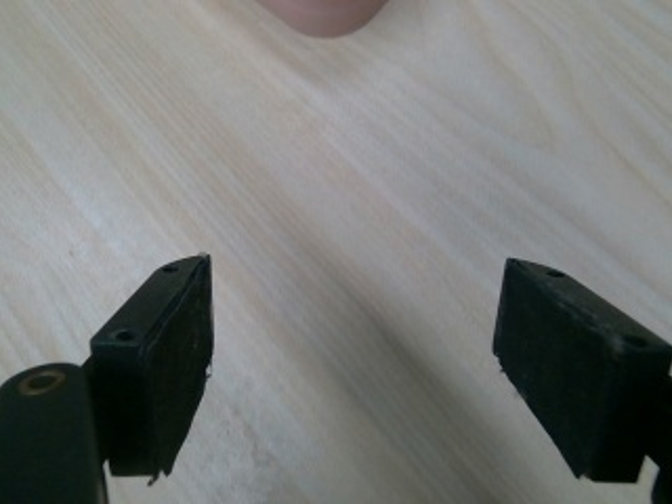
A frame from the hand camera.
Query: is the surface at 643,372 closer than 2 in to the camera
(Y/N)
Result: N
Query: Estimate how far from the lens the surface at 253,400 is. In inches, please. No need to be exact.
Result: 6
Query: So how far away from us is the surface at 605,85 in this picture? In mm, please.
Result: 155
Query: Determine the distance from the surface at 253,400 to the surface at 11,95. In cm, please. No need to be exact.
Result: 14
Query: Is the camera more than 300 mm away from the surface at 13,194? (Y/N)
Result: N
